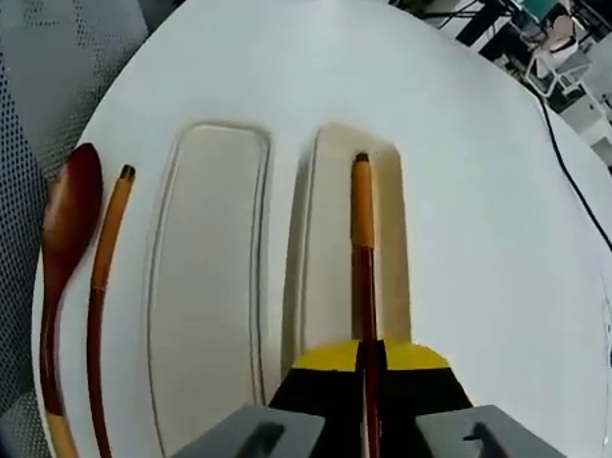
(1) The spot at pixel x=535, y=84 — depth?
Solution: Around 1449 millimeters
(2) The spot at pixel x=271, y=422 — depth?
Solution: Around 62 millimeters
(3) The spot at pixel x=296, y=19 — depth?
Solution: Around 224 millimeters
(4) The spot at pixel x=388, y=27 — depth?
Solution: Around 274 millimeters
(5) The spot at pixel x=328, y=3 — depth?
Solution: Around 258 millimeters
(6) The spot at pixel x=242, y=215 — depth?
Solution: Around 142 millimeters
